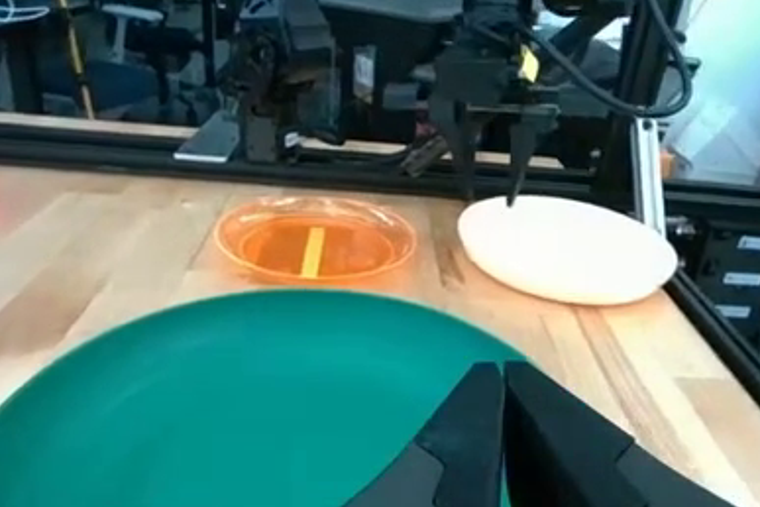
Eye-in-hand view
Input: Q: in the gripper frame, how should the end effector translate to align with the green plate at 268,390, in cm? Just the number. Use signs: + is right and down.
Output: -9.9, 11.3
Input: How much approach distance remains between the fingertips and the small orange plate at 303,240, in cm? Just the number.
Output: 40.2
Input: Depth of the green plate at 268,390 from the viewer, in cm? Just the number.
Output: 32.9
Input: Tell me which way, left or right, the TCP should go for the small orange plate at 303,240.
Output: left
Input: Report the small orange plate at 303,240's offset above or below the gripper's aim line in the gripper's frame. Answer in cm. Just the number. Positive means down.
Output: 9.6
